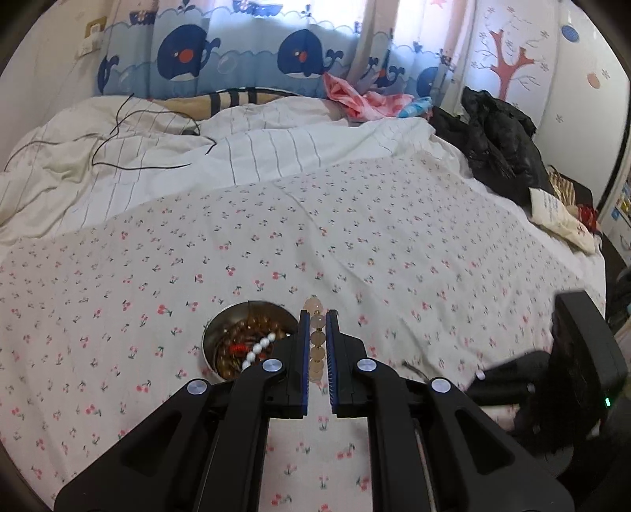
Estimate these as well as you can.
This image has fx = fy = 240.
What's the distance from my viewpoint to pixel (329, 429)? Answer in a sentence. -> Relative to the camera, pixel (329, 429) sits at a depth of 18.9 centimetres.
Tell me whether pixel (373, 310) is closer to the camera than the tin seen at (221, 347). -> no
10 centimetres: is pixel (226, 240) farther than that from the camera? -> yes
